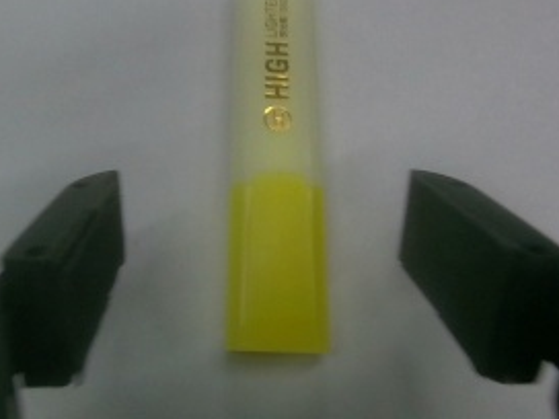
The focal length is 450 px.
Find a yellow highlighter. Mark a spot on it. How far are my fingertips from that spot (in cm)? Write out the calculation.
Where the fingertips would meet: at (258, 202), depth ≈ 11.4 cm
Yellow highlighter: at (278, 300), depth ≈ 11.1 cm
Ahead = object depth - fingertip depth = 11.1 - 11.4 = -0.3 cm
Right of the fingertips ≈ 0.5 cm
Down from the fingertips ≈ 2.4 cm
Straight-line distance = sqrt(ahead^2 + right^2 + down^2) = sqrt((-0.3)^2 + 0.5^2 + 2.4^2) = 2.5 cm
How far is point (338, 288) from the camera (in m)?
0.118
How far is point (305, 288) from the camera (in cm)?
11.2
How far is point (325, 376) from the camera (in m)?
0.111
